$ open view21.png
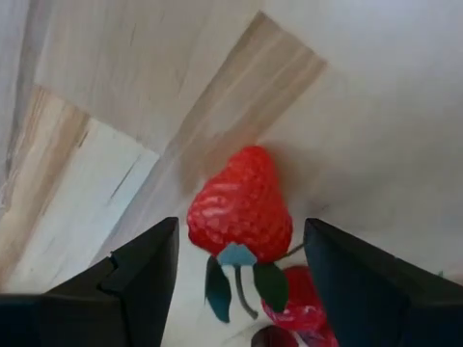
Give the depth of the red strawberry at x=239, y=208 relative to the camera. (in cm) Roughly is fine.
The z-distance from the camera to the red strawberry at x=239, y=208 is 9 cm.
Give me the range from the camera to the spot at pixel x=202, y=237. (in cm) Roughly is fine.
The depth at the spot at pixel x=202, y=237 is 10 cm.
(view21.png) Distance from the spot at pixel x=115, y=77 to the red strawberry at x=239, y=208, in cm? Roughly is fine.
The straight-line distance between the red strawberry at x=239, y=208 and the spot at pixel x=115, y=77 is 6 cm.
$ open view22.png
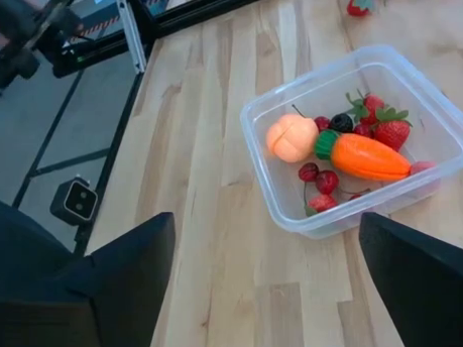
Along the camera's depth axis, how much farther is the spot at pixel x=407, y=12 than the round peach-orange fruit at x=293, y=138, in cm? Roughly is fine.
Measured from the camera, the spot at pixel x=407, y=12 sits behind the round peach-orange fruit at x=293, y=138 by 10 cm.
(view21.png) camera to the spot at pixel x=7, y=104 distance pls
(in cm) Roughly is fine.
The estimated depth of the spot at pixel x=7, y=104 from the camera is 10 cm.
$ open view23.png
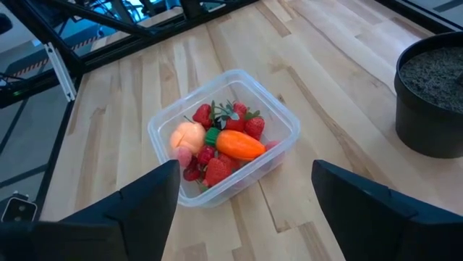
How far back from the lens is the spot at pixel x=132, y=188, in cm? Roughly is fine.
The camera is separated from the spot at pixel x=132, y=188 by 7 cm.
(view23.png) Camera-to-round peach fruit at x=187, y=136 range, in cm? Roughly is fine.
Seen from the camera, the round peach fruit at x=187, y=136 lies at a depth of 34 cm.
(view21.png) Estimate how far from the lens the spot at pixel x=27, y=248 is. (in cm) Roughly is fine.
From the lens, the spot at pixel x=27, y=248 is about 15 cm away.
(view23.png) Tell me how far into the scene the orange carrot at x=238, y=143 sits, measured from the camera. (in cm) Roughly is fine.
Judging by eye, the orange carrot at x=238, y=143 is 32 cm from the camera.
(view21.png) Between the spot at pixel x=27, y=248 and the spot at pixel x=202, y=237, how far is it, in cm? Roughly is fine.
From the spot at pixel x=202, y=237 to the spot at pixel x=27, y=248 it is 11 cm.
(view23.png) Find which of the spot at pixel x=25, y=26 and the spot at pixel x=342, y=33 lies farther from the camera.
Depth comparison of the spot at pixel x=25, y=26 and the spot at pixel x=342, y=33: the farther is the spot at pixel x=25, y=26.
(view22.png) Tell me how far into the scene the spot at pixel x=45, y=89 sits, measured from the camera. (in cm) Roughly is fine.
The estimated depth of the spot at pixel x=45, y=89 from the camera is 280 cm.
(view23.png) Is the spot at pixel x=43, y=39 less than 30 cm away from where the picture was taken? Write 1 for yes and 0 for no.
0
